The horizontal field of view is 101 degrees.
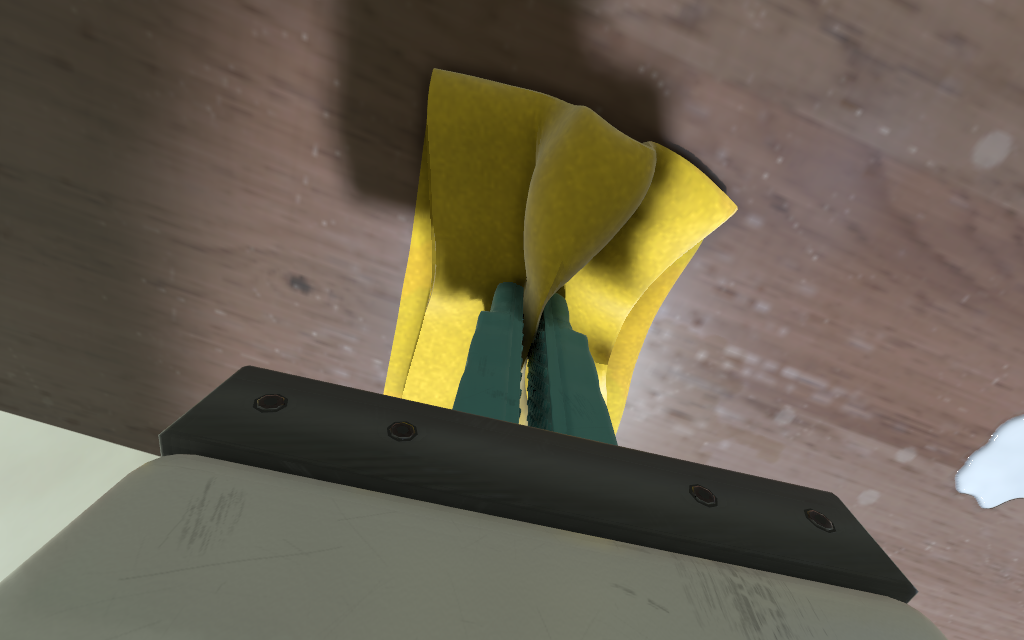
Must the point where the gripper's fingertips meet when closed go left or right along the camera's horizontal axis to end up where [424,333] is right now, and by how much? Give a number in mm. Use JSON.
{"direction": "left", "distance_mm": 45}

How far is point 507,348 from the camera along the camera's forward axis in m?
0.12

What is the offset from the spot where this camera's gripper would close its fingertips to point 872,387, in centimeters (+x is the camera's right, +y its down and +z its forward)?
(16.3, 3.5, 1.4)

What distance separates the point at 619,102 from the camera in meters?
0.15

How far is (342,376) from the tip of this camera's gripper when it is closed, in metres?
0.10

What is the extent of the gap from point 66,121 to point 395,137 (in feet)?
0.42

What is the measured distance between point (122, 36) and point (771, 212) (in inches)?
9.82

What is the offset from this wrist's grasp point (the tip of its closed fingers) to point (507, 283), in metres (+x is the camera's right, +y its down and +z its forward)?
(-0.008, -0.012, -0.009)

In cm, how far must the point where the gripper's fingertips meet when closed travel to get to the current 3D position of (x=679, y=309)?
6.7

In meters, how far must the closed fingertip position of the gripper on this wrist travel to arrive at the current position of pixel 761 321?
0.10

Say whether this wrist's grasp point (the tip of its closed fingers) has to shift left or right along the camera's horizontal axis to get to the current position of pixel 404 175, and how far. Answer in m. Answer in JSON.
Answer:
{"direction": "left", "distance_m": 0.049}

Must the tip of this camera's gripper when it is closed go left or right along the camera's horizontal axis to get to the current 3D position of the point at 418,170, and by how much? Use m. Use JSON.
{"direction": "left", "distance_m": 0.043}

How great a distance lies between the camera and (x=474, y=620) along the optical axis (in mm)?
44

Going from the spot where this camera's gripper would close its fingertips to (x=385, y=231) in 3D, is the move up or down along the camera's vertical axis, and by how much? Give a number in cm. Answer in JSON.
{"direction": "up", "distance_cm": 3.4}

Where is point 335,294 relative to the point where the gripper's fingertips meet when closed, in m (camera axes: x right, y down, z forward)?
(-0.085, -0.008, 0.003)

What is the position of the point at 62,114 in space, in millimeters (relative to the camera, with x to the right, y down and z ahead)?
(-172, -78, 162)

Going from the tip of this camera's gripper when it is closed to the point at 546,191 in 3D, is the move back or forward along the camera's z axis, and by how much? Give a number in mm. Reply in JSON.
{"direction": "back", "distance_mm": 49}

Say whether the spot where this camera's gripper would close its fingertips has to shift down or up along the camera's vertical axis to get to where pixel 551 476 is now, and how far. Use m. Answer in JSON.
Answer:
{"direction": "down", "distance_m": 0.028}

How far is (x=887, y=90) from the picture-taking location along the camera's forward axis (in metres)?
0.15

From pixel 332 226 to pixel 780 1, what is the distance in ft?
0.59
